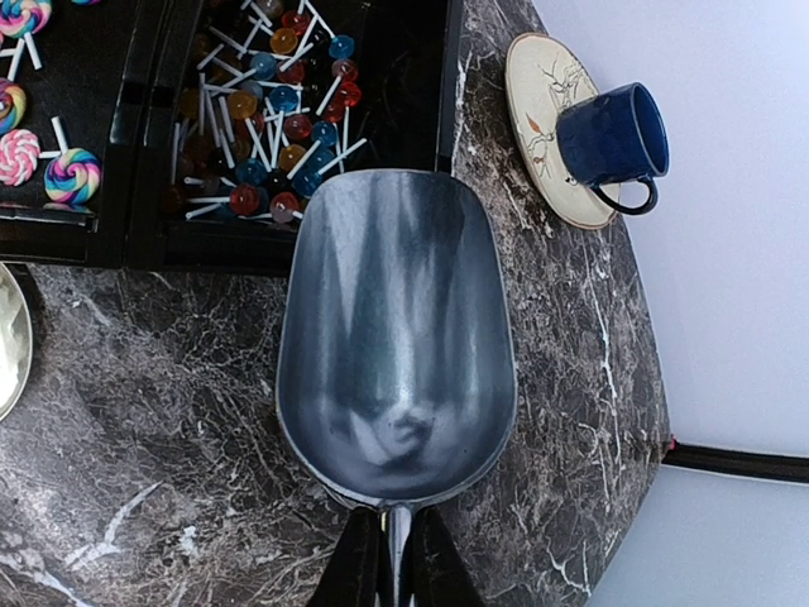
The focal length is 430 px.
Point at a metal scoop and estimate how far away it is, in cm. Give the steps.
Pixel: (397, 392)
Opposite edges: (277, 387), (515, 387)
Apparent size = 515 - 277 = 238 px
Physical size ~ 5.9 cm
Depth = focal length * physical size / apparent size = 430 * 5.9 / 238 = 10.7 cm
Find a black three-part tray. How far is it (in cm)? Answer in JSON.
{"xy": [114, 53], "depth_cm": 15.1}
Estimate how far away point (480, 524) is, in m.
0.310
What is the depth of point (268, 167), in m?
0.193
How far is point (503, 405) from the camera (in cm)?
10.4
